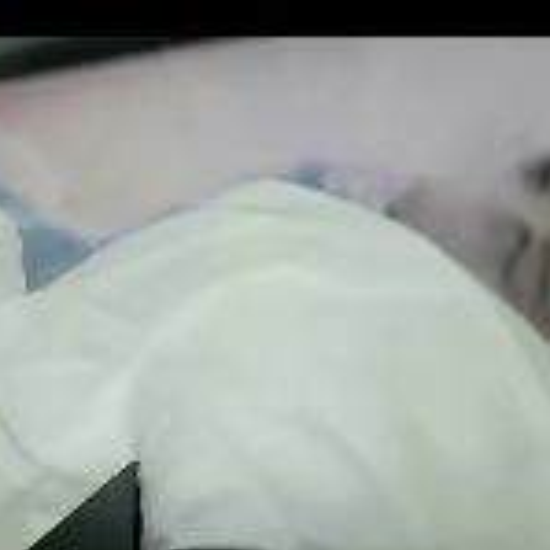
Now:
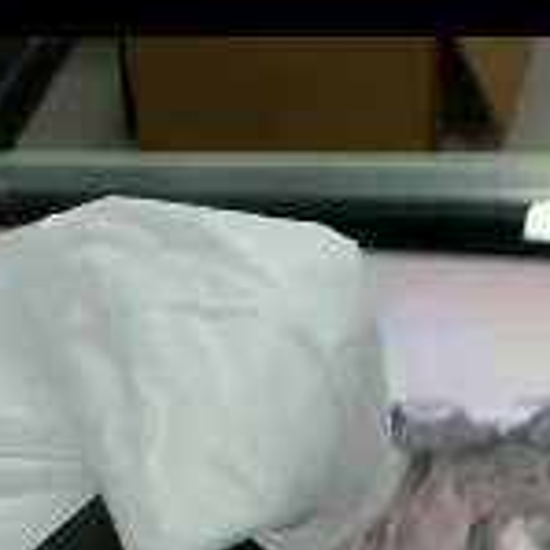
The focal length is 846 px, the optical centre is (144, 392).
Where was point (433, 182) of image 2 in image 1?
out of view
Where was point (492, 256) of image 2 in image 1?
out of view
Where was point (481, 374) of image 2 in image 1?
out of view
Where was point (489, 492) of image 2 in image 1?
out of view
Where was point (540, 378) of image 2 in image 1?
out of view
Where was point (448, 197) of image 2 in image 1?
out of view
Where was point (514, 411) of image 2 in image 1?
out of view
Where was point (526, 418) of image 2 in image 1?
out of view
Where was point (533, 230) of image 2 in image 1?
out of view
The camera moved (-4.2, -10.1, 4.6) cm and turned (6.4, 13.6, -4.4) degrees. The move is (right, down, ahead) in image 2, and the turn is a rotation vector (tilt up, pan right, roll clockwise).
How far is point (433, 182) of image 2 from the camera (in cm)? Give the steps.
In image 1: out of view, so can't triangulate
Depth ~ 86.9 cm
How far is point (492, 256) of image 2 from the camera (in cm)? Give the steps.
In image 1: out of view, so can't triangulate
Depth ~ 80.4 cm
